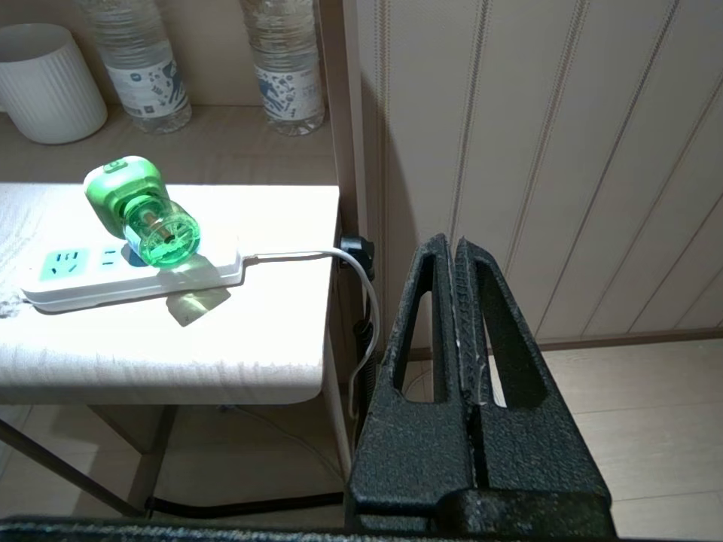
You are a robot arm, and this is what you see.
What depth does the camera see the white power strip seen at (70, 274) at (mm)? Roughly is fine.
421 mm
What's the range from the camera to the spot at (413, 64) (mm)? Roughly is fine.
637 mm
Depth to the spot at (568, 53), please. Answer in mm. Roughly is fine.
621 mm
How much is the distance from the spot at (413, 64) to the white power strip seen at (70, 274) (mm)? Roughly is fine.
465 mm
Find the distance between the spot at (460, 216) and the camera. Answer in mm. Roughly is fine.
854 mm
